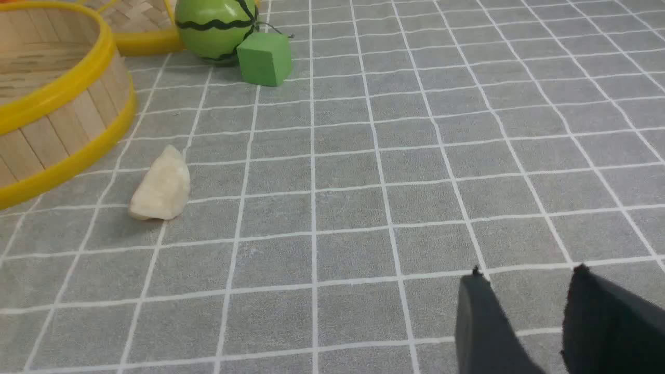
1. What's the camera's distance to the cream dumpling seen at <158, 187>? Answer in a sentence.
I'd say 0.307 m.
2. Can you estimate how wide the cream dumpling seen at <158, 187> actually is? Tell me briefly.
Around 0.032 m across.
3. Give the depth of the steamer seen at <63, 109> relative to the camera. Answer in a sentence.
I'd say 0.329 m.
